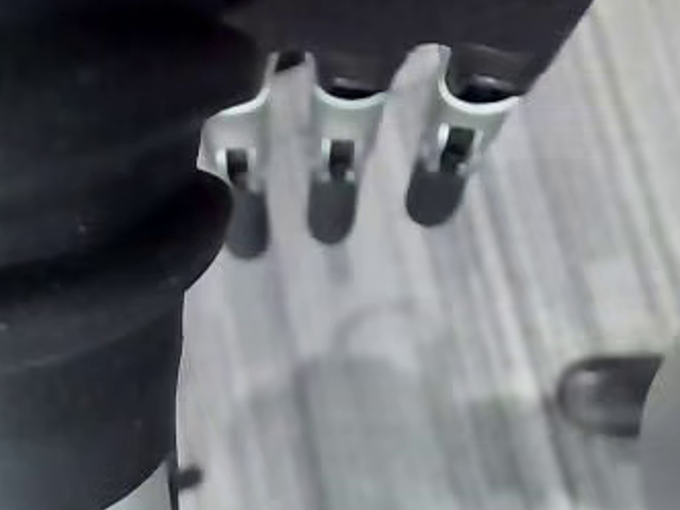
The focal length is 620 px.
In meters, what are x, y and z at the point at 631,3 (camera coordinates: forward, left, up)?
(0.636, -0.280, 0.242)

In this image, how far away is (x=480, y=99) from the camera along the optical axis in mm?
137

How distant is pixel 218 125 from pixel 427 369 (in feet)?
1.64

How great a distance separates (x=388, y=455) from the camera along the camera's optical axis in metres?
0.60

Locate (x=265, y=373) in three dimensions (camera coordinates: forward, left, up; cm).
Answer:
(64.8, 8.2, -12.7)

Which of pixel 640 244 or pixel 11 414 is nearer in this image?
pixel 11 414

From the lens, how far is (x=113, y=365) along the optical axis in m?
0.06

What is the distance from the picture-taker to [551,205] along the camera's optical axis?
2.011ft

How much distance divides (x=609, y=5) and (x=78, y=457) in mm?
698

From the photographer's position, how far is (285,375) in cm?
64.1

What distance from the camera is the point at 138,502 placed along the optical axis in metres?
0.07

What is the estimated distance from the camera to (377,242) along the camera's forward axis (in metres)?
0.65

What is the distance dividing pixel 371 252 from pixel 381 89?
1.699ft

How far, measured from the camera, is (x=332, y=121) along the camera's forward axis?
14.6cm

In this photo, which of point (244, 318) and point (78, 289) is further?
point (244, 318)

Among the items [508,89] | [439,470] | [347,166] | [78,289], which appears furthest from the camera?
[439,470]

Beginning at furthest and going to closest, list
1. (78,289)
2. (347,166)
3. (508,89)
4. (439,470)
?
1. (439,470)
2. (347,166)
3. (508,89)
4. (78,289)

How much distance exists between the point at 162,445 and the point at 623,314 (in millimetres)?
571

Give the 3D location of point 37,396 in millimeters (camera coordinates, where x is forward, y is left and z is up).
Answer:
(59, 30, -14)

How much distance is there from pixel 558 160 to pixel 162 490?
1.975 ft

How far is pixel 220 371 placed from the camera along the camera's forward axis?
2.172 feet

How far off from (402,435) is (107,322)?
0.57m

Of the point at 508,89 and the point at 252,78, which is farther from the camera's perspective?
the point at 508,89
